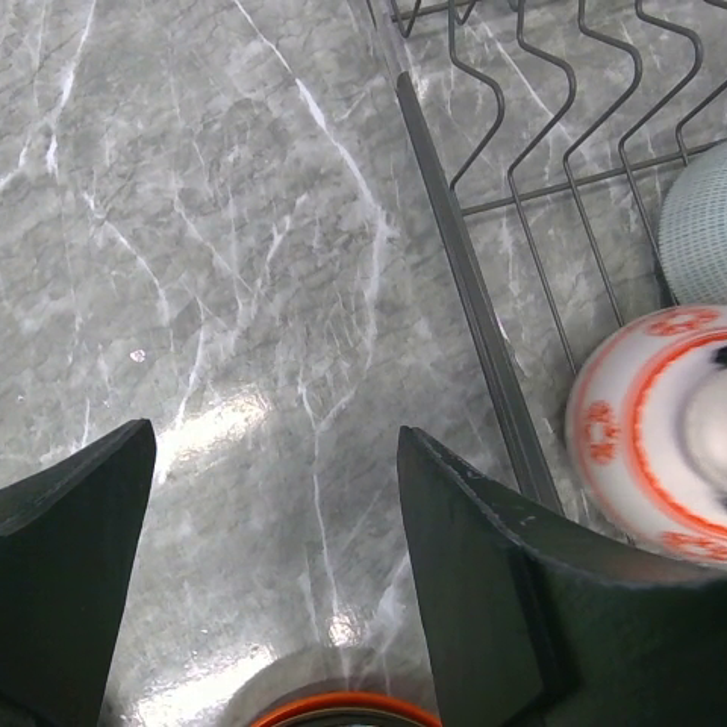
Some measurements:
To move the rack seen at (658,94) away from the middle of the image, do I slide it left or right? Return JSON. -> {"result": "right"}
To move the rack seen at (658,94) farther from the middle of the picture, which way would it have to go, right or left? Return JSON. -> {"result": "right"}
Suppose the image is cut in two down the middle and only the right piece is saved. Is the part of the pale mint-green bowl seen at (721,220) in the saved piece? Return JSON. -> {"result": "yes"}
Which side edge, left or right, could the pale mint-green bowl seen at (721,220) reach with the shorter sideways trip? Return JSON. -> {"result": "right"}
